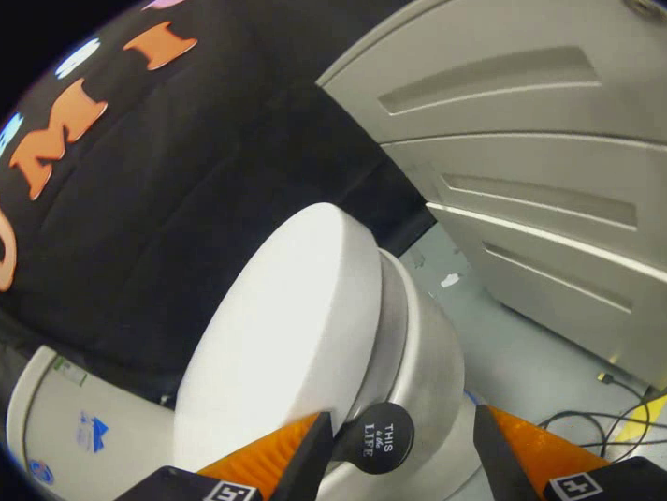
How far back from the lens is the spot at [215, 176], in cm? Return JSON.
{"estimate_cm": 73}
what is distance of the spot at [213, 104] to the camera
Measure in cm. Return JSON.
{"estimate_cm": 66}
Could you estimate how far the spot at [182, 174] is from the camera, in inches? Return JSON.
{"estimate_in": 27}
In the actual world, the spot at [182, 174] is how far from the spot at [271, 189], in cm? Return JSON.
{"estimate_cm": 25}
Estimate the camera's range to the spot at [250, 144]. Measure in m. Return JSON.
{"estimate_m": 0.73}
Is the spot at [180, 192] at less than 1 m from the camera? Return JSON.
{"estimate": true}
